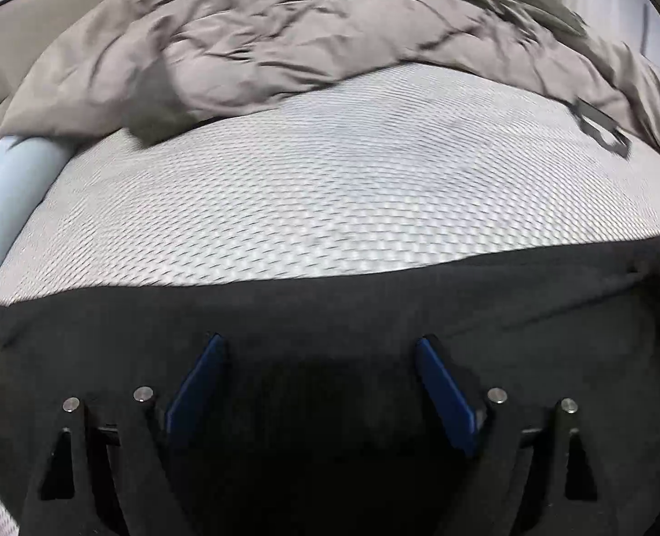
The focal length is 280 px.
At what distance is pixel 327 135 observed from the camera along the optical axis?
0.234 meters

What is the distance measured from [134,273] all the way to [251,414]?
12.5 centimetres

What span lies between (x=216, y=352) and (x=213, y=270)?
60mm

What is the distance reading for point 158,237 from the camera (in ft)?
0.576

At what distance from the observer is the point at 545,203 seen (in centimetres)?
16.6

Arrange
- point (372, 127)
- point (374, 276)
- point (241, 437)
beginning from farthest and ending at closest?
point (372, 127) → point (374, 276) → point (241, 437)

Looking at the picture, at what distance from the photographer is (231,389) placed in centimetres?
11.4

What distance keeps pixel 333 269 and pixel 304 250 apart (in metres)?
0.021

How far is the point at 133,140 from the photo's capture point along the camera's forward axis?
319 millimetres

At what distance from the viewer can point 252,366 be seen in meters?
0.121

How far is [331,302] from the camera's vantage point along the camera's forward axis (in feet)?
0.461

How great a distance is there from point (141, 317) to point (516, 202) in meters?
0.255

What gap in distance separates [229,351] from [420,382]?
8.7 centimetres

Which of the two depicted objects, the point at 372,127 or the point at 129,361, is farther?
the point at 372,127

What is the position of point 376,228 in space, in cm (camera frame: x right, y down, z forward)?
(2.7, -2.3, 16.2)

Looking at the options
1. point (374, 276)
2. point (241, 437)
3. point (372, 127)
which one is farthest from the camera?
point (372, 127)

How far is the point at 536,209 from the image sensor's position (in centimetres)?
16.3

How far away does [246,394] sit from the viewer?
0.370 ft

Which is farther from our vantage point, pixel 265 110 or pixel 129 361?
pixel 265 110

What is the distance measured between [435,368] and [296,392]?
0.194 feet

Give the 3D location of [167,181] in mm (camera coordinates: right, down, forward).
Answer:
(-147, -78, 219)

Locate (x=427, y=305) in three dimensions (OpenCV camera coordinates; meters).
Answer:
(0.049, 0.019, 0.137)

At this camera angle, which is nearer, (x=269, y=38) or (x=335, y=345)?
(x=335, y=345)
